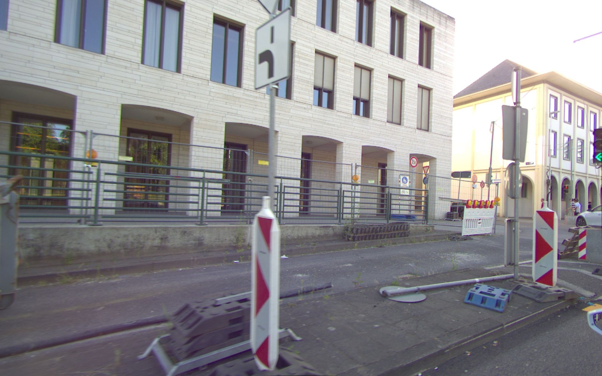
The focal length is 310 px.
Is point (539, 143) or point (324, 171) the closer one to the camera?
point (324, 171)

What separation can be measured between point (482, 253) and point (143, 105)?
11715 millimetres

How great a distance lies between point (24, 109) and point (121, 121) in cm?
306

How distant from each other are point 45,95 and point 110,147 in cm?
299

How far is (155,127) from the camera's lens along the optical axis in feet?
44.8

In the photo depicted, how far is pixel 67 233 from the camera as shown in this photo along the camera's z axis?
218 inches

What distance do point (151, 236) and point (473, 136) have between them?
3219 cm

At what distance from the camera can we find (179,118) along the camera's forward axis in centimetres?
1311

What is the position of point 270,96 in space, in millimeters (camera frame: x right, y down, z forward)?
(-311, -841, 2877)

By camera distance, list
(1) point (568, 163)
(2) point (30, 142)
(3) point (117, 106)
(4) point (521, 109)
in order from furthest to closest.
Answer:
(1) point (568, 163) → (2) point (30, 142) → (3) point (117, 106) → (4) point (521, 109)

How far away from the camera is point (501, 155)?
17.0 feet

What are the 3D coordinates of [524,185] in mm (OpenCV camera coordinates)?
(22295, -404, 31085)

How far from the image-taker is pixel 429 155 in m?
19.3

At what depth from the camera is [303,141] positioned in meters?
16.9

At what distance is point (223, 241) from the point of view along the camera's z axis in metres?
7.10

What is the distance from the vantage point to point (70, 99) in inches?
428

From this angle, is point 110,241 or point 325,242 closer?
point 110,241

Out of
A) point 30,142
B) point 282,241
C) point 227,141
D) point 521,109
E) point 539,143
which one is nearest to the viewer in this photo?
point 521,109

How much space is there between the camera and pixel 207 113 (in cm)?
1203

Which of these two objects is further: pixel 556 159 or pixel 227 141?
pixel 556 159

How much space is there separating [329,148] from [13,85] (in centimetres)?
1366

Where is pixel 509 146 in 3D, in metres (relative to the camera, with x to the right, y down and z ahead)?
(3.49, -0.71, 5.22)

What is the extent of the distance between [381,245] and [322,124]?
7855mm
